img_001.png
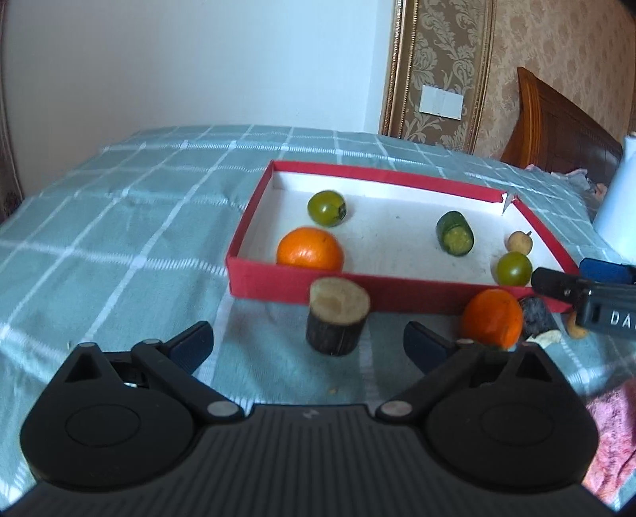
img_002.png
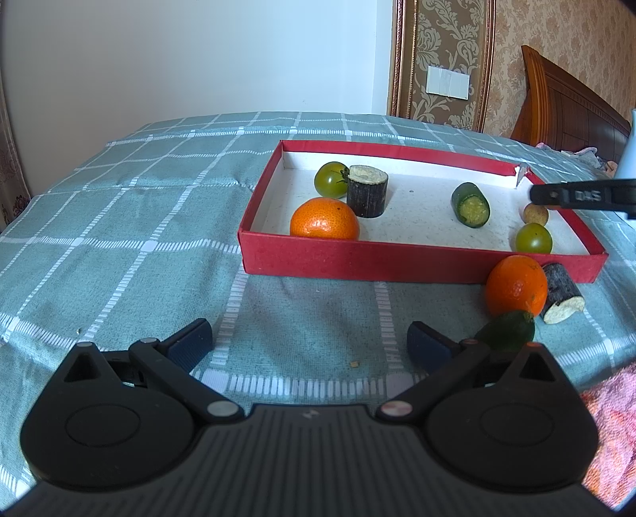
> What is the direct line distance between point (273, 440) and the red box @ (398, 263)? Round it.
14 cm
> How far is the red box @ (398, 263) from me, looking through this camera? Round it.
17 cm
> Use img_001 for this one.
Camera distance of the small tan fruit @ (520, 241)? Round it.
25 cm
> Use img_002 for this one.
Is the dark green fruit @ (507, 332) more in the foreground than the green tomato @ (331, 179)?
Yes
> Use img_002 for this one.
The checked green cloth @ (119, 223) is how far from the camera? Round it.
24 cm
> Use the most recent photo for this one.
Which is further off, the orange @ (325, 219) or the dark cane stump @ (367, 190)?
The dark cane stump
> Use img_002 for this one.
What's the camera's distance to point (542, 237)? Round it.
18 cm
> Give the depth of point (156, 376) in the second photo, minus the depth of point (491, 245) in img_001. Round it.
-20 cm
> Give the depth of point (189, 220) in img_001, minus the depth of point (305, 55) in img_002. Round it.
-43 cm
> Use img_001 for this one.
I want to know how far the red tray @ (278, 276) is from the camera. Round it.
17 cm
